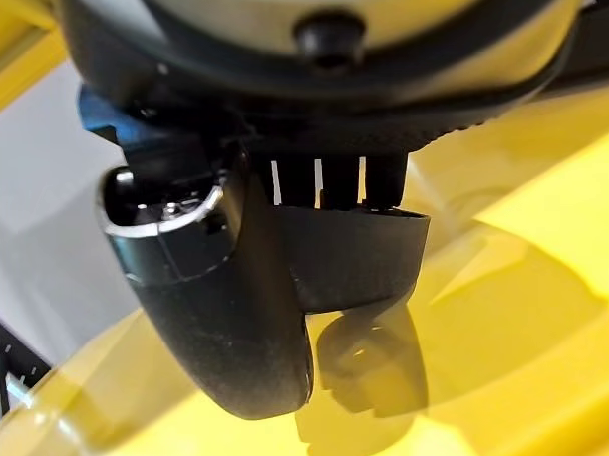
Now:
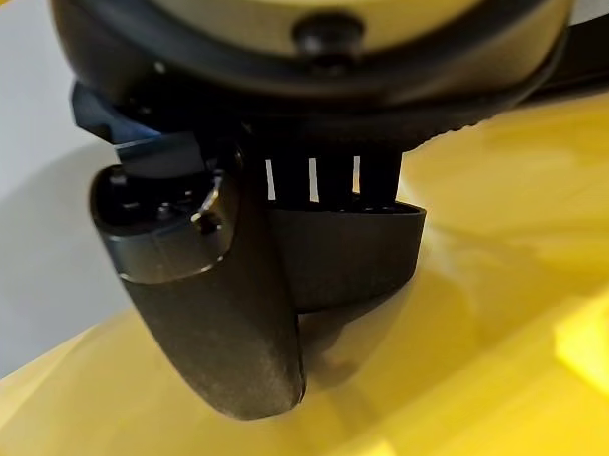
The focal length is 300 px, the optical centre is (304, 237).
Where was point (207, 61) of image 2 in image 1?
on the gripper
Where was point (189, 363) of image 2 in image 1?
on the gripper
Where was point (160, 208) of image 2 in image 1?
on the gripper
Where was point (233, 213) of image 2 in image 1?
on the gripper
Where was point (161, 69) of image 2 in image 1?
on the gripper
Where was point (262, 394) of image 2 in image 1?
on the gripper
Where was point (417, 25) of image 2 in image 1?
on the gripper
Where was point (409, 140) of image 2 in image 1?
on the gripper
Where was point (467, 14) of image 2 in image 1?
on the gripper
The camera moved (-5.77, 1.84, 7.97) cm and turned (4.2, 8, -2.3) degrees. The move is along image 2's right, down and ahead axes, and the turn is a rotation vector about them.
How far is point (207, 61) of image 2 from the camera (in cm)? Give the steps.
Same point in image 1: it moves with the camera, so can't triangulate
Depth by eye: about 4.9 cm
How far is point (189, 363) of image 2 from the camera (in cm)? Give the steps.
Same point in image 1: it moves with the camera, so can't triangulate
Depth by eye: about 7.0 cm
